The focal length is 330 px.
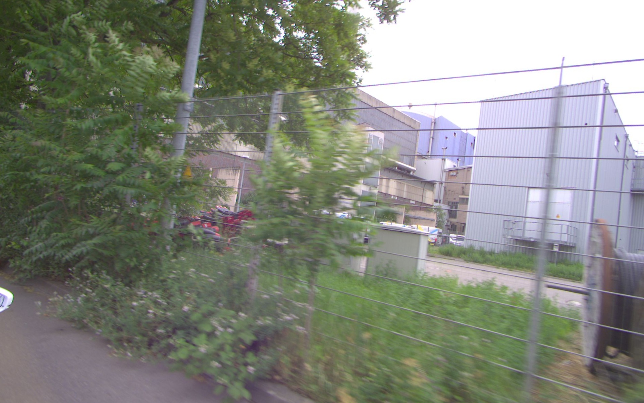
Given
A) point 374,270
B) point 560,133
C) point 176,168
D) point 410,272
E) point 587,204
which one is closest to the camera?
point 560,133

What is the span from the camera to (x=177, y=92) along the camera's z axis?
4.15 m

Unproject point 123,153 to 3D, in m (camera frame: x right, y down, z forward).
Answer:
(-2.36, -0.64, 3.91)

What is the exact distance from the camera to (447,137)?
258 cm

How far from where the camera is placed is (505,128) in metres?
2.38

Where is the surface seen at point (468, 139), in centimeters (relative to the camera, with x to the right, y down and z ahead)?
(109, -51, 249)

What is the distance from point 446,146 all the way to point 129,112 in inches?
168

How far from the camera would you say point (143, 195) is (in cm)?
378

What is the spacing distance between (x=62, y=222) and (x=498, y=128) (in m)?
5.46

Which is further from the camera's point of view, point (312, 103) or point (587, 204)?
point (587, 204)

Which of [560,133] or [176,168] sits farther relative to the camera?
[176,168]

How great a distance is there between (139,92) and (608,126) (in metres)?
4.45

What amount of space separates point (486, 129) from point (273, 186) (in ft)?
6.01

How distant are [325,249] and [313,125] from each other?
95 centimetres

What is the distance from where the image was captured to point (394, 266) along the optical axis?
666cm

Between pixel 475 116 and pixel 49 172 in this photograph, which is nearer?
pixel 475 116

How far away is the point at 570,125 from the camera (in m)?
2.16

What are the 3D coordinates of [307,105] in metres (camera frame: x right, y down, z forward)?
(-0.12, -0.77, 2.55)

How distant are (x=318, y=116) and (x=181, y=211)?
2136mm

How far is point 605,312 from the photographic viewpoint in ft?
11.2

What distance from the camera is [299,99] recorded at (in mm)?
2608

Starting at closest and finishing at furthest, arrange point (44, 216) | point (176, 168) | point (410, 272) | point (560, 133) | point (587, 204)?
point (560, 133) < point (176, 168) < point (44, 216) < point (410, 272) < point (587, 204)

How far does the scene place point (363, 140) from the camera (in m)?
2.54
